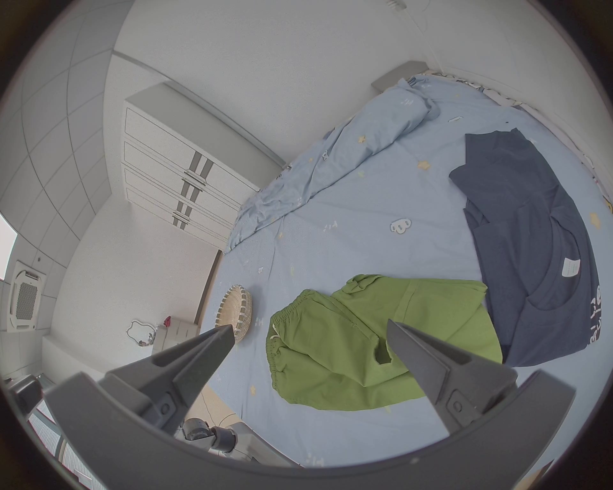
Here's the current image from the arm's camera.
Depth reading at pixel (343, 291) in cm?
35

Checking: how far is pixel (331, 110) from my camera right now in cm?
117

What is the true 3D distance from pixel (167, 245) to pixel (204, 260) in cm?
70

